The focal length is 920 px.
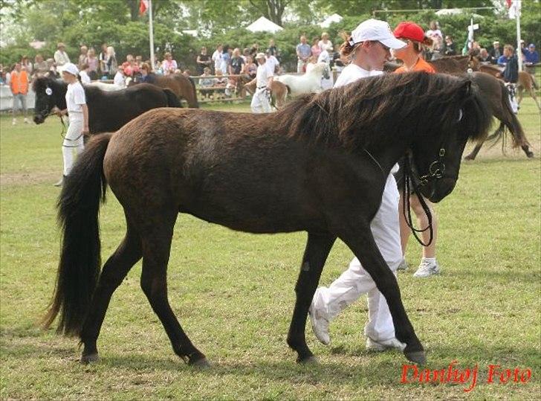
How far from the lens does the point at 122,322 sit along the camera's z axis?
23.5 feet

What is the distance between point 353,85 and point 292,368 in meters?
1.82

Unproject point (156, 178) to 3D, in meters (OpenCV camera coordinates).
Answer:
(-0.71, -0.13, 5.74)

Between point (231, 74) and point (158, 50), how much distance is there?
9122mm

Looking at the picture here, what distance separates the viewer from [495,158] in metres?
17.3

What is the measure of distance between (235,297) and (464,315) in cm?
198

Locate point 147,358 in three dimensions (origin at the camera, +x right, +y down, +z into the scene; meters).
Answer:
(-0.82, 1.05, 6.13)

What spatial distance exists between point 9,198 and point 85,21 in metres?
53.5

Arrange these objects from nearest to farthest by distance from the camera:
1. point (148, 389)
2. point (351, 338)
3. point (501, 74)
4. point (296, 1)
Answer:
1. point (148, 389)
2. point (351, 338)
3. point (501, 74)
4. point (296, 1)

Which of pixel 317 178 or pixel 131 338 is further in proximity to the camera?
pixel 131 338

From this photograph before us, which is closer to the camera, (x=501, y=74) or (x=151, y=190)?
(x=151, y=190)

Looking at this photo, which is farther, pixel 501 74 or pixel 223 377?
pixel 501 74

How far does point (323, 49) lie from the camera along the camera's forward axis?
116ft

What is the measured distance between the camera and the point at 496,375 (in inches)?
218

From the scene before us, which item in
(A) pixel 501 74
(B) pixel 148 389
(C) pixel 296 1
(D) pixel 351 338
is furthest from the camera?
(C) pixel 296 1

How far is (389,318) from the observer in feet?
20.3

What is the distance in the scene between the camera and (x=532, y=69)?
3928 cm

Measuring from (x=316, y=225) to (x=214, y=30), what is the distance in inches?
2428

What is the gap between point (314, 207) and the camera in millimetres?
5660

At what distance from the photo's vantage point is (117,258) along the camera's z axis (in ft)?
20.1

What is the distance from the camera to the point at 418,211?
8578 mm

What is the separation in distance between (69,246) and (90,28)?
45022 mm

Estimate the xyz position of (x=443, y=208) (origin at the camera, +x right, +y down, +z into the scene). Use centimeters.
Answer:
(232, 11, 1238)
